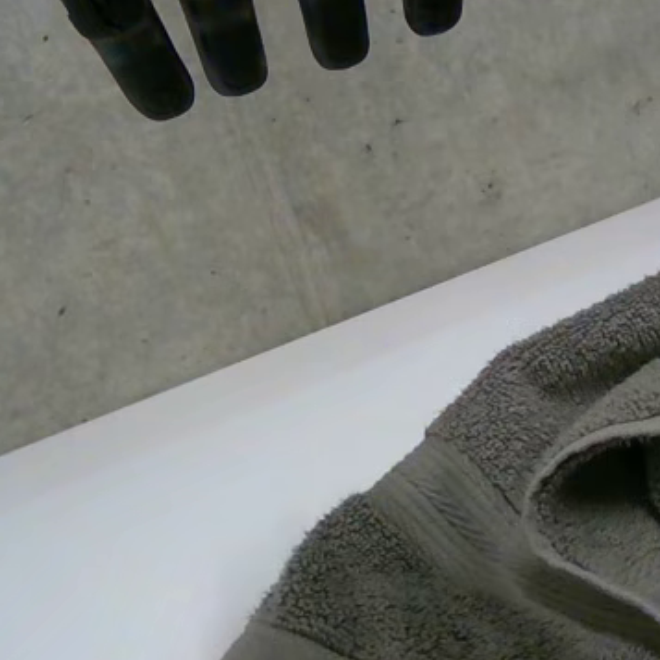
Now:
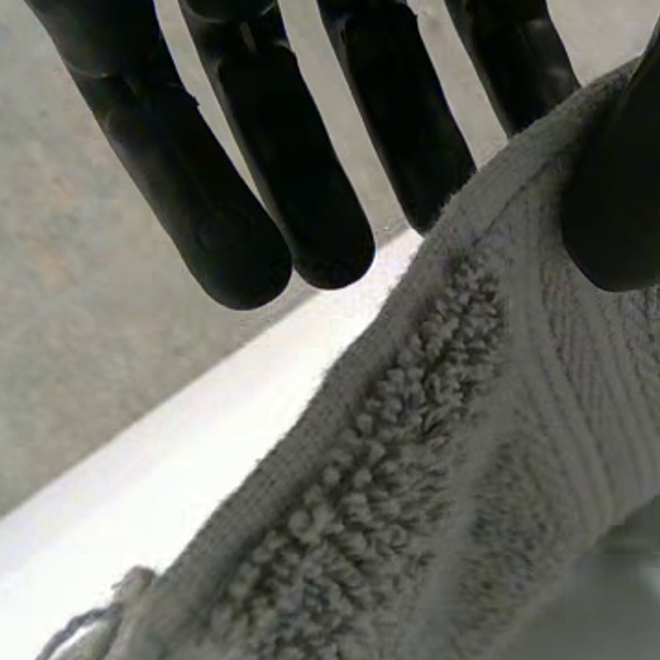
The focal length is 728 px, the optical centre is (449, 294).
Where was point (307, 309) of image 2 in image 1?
[156, 403]
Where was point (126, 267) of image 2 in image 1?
out of view
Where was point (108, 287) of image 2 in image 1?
out of view
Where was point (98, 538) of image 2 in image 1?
out of view
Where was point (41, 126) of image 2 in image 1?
out of view
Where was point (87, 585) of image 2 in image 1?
out of view
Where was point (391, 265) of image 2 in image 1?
[248, 380]
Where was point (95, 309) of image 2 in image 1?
out of view
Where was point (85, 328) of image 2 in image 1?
out of view
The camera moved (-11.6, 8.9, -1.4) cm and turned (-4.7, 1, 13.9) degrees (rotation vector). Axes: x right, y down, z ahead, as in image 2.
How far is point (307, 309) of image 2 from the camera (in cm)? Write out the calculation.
In image 1: (156, 403)
Lens distortion: small
With the camera's turn undone = (156, 403) rotated by (4.7, -1, -13.9) degrees = (173, 412)
Disparity in x = 173 − 307 = -134 px
Pixels from centre = 173 − 449 = -276 px
Depth = (focal length × move right − pixels from centre × move ahead) / disparity = (728 × (-11.6) − (-276) × (-1.4)) / (-134) = (-8444.8 − 386.4) / (-134) = -8831.2 / (-134) = 65.9 cm
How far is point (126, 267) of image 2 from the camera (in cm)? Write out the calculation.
In image 1: out of view, so can't triangulate
Depth by eye ≈ 61.5 cm
